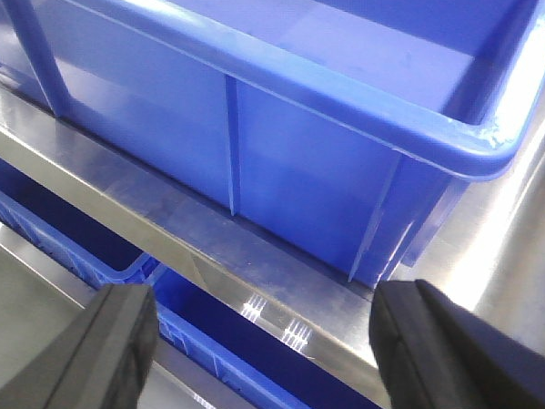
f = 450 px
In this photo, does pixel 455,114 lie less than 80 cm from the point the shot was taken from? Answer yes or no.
yes
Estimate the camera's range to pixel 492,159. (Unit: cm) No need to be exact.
20
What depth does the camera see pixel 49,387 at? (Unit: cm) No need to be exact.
8
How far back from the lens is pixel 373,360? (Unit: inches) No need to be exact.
11
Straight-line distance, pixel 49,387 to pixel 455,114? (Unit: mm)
423
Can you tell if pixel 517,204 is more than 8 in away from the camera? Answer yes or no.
yes
